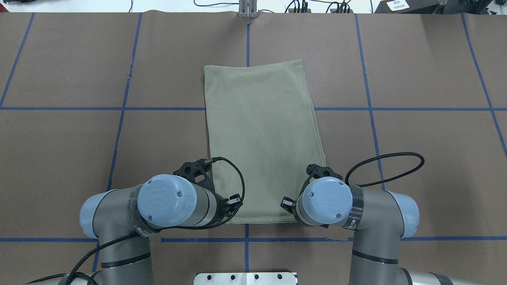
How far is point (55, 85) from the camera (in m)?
0.92
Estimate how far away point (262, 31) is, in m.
1.02
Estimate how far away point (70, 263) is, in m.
0.73
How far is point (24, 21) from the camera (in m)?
1.02
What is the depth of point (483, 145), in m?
0.86
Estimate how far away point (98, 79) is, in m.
0.93
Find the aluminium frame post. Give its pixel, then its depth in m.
(247, 8), 0.991 m
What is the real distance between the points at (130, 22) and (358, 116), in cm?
87.9
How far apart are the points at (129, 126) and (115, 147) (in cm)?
7.6
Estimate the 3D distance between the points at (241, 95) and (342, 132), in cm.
34.2
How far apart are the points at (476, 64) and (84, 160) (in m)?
1.34
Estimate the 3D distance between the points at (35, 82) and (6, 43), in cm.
20.9
